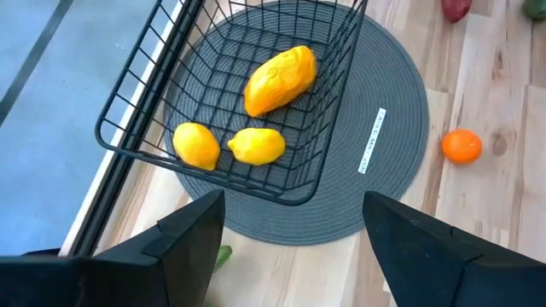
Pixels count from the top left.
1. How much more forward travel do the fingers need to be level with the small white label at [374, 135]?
Close to 26.6 cm.
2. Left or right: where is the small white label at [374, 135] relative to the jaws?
Right!
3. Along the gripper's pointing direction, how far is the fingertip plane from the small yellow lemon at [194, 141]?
Roughly 22.9 cm ahead of the tips.
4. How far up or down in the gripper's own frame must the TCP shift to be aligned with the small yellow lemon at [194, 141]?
Go 4.4 cm down.
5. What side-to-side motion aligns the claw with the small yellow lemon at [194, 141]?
Just about 11.0 cm to the left.
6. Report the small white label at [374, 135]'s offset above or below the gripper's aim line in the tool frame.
You'd move 4.6 cm down.
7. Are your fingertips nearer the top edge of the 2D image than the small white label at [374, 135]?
No.
